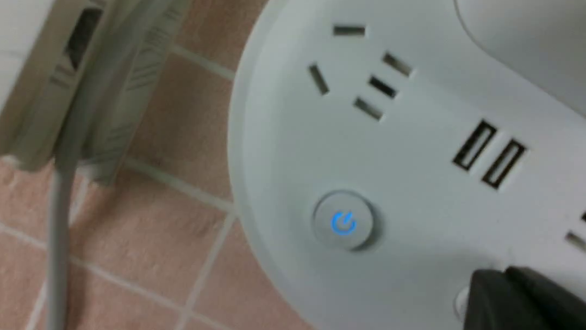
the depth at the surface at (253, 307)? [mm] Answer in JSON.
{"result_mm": 165}
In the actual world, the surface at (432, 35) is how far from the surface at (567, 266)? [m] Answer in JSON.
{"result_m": 0.067}
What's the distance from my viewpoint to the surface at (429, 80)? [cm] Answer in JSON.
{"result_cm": 11.8}
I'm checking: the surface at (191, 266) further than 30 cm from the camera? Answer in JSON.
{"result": false}
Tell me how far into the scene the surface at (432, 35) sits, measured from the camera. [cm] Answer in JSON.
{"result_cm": 11.6}
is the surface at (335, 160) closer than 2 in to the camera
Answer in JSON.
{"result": false}
